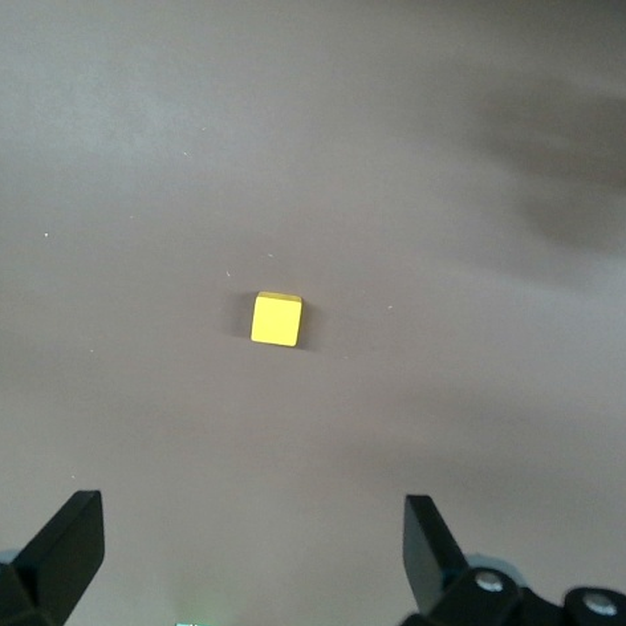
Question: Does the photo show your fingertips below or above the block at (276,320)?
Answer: below

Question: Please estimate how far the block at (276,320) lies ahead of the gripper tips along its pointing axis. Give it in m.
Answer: 0.399 metres

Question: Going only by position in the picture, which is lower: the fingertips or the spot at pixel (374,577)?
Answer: the spot at pixel (374,577)

